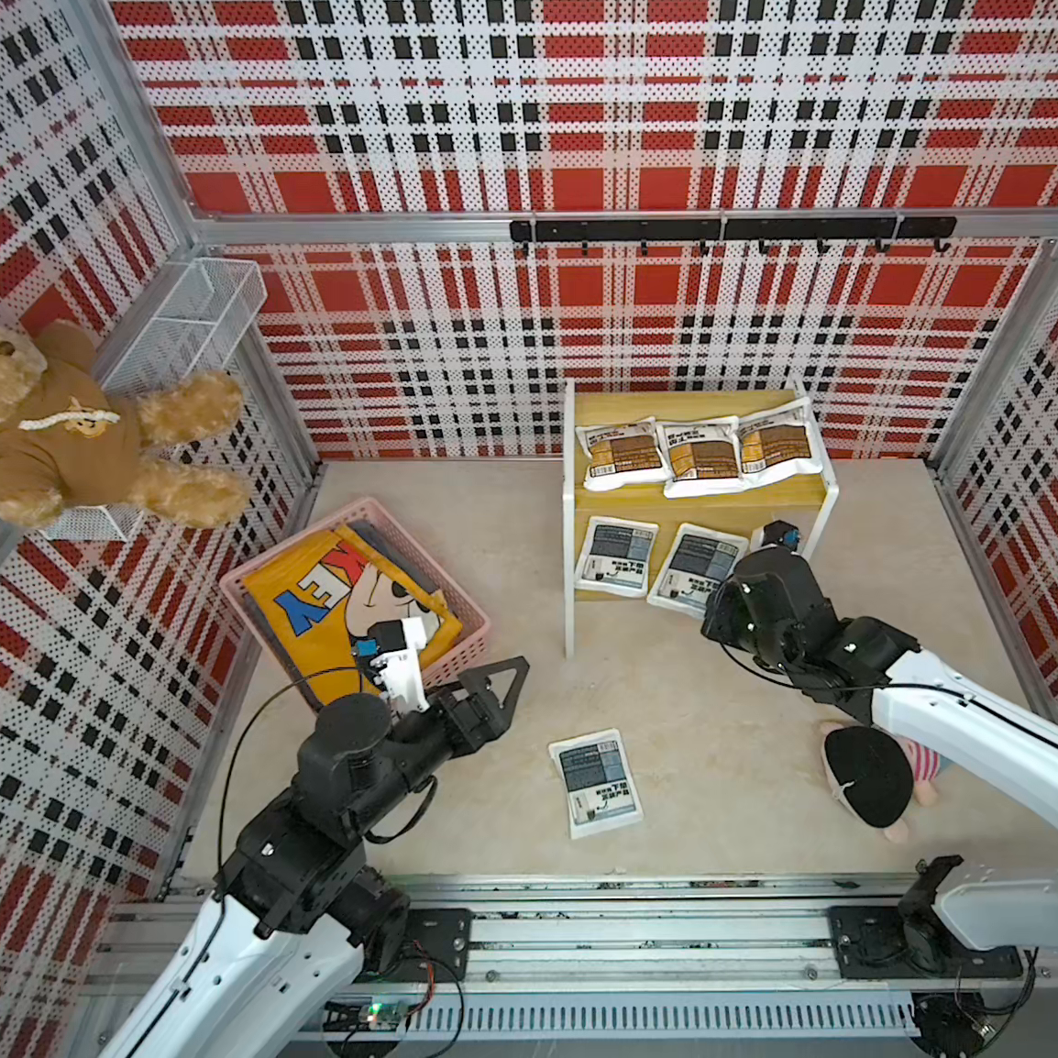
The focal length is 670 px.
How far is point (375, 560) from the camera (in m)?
0.992
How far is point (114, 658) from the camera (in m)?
0.780
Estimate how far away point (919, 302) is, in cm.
104.0
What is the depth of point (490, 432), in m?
1.260
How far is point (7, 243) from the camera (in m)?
0.649
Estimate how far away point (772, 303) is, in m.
1.047
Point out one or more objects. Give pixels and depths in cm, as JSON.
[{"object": "aluminium base rail", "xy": [824, 956], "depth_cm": 74.7}, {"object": "yellow two-tier shelf", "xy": [666, 484], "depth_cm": 73.0}, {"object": "pink plastic basket", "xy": [368, 516], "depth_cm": 108.9}, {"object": "brown teddy bear", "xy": [40, 421], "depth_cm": 55.6}, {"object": "yellow printed cloth", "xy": [314, 601], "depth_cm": 95.3}, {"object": "small doll black hat", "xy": [873, 779], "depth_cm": 77.8}]
